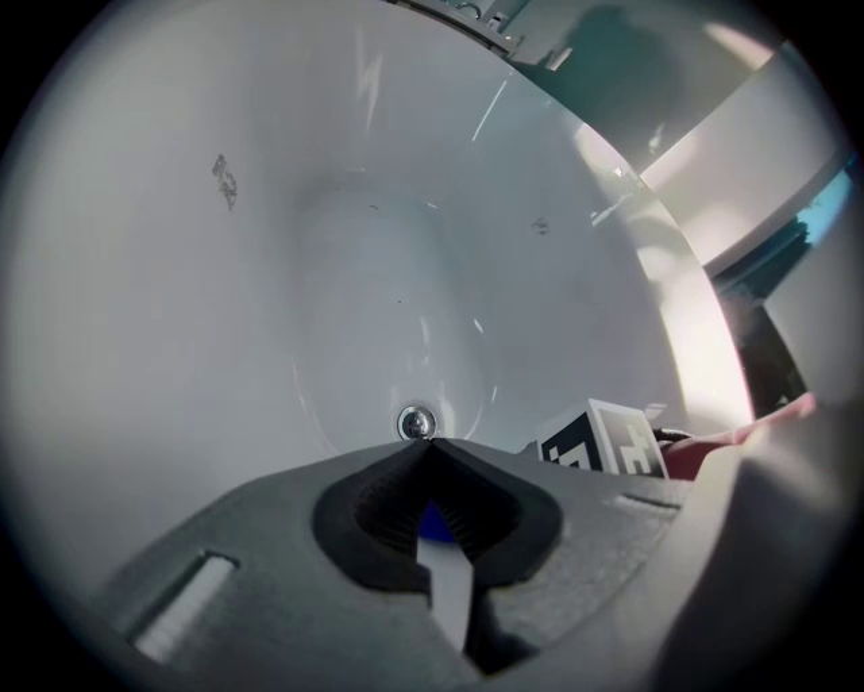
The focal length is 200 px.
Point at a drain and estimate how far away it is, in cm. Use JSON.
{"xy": [416, 422], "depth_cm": 33.0}
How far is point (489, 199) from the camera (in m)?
0.437
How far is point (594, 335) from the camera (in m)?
0.277
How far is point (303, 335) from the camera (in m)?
0.306
